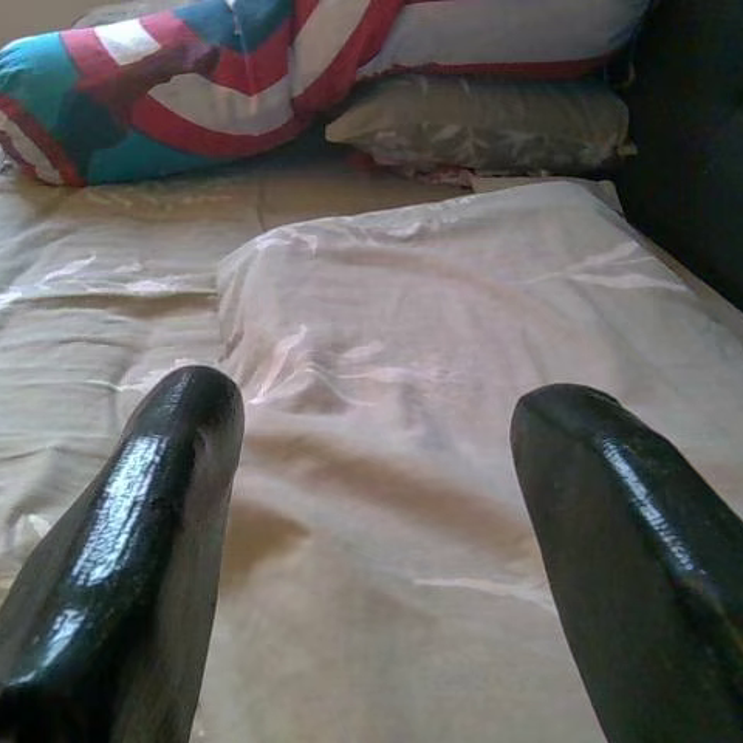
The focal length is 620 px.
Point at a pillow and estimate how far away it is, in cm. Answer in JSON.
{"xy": [502, 127], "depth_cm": 82.0}
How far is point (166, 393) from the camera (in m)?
0.089
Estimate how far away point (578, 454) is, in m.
0.082
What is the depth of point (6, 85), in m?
0.766
